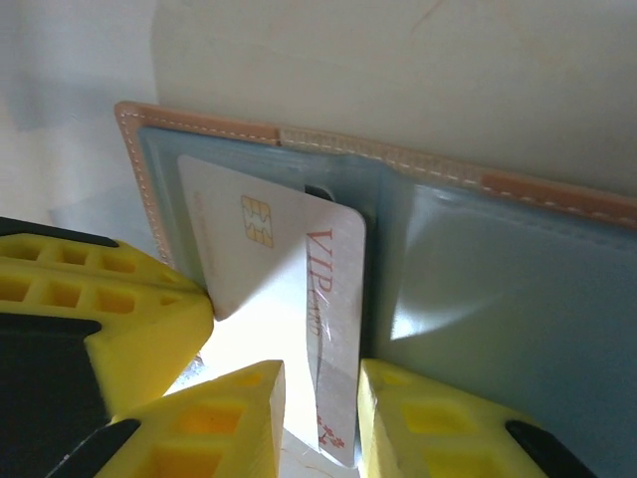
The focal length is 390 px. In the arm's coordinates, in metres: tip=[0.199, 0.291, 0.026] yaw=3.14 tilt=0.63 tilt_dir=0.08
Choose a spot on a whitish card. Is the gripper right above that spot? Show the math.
Whitish card: pixel (290, 259)
Spot straight below the gripper: (328, 371)
Error right in the image ≈ -0.011 m
Error up in the image ≈ 0.029 m
Image right, in the arm's axes = (cos(yaw), sin(yaw)) = (cos(3.14), sin(3.14)) = (-1.000, 0.002)
Image up, in the arm's axes = (-sin(yaw), cos(yaw)) = (-0.002, -1.000)
Move = error right × image right + error up × image up = -0.011 × (-1.000, 0.002) + 0.029 × (-0.002, -1.000) = (0.011, -0.029) m
Goal = tip + move = (0.199, 0.291) + (0.011, -0.029) = (0.210, 0.262) m
Distance to move = √(0.011² + (-0.029)²) = 0.031 m
Lined up (within 0.02 m)? 0.031 ≥ 0.02, so no
